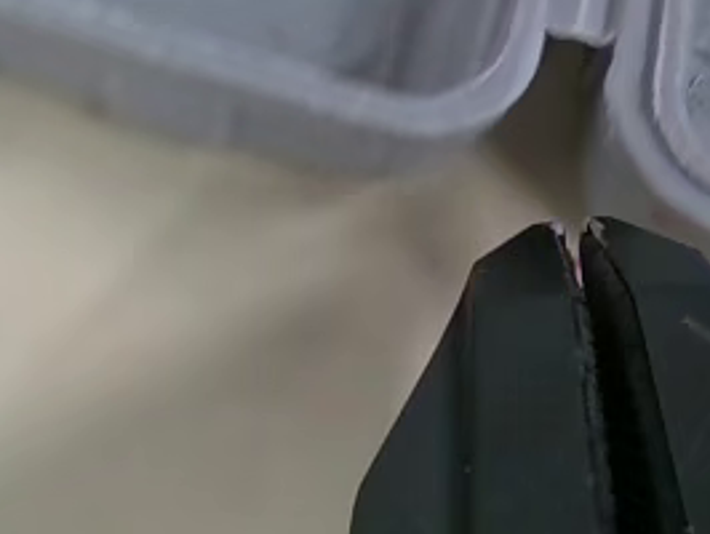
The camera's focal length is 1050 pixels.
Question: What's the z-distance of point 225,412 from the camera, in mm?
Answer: 108mm

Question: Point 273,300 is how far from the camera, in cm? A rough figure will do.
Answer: 11cm

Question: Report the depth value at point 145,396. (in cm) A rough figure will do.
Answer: 11cm

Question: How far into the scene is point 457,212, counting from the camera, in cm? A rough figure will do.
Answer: 12cm

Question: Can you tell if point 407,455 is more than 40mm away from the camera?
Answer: Yes

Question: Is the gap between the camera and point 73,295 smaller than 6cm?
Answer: No

